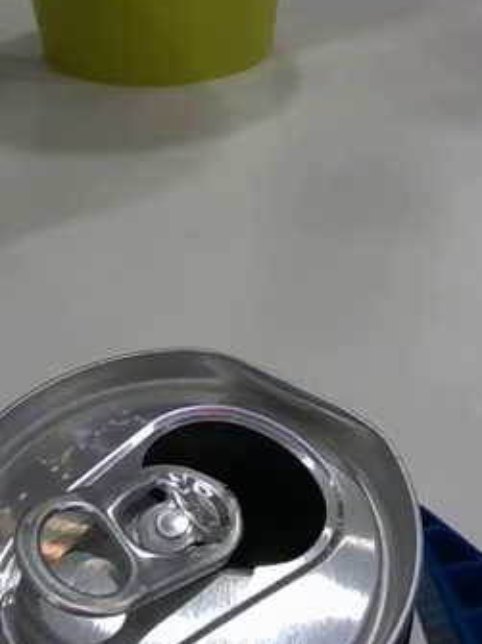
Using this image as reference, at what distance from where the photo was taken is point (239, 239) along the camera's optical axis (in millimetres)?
322

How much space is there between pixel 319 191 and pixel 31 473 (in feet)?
0.945

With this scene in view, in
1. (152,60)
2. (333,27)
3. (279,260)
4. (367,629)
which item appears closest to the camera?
(367,629)

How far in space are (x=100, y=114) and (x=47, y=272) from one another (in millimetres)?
158

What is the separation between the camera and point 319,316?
28.1cm

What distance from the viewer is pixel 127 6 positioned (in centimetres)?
43.1

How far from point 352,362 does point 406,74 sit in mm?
286

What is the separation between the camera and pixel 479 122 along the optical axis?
0.421m

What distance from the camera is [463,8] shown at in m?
0.595

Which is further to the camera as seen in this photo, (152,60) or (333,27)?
(333,27)

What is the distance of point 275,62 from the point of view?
0.495 m

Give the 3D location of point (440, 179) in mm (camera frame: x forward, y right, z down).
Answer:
(367, 96, -69)

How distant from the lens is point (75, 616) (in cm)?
7.4

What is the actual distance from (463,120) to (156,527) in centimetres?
39.0

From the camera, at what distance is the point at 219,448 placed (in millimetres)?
92

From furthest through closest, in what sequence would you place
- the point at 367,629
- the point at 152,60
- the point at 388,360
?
the point at 152,60, the point at 388,360, the point at 367,629

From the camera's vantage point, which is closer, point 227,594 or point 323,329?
point 227,594

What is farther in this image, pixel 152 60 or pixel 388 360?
pixel 152 60

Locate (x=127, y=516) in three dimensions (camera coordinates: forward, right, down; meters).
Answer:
(0.084, -0.013, 0.022)

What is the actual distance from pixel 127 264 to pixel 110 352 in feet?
0.183

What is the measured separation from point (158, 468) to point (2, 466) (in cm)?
1.8

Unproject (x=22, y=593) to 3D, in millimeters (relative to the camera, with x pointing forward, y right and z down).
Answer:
(76, -22, 28)

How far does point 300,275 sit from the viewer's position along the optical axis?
11.87 inches
